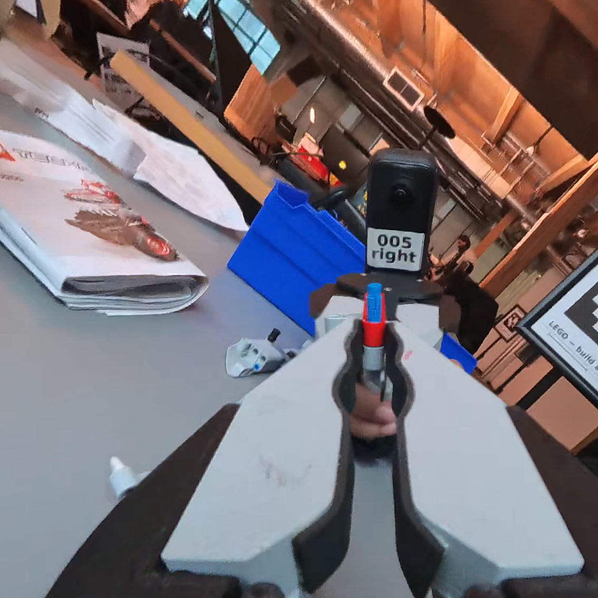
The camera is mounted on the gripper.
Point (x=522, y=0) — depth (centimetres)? Roughly 366.7 centimetres.
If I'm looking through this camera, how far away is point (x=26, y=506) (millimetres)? It's about 141 millimetres away.
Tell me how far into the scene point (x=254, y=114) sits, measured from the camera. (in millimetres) 1092 millimetres or so.
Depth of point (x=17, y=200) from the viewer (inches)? Roughly 10.5 inches from the viewpoint.
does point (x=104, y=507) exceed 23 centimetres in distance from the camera No.
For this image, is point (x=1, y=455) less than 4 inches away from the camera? No.
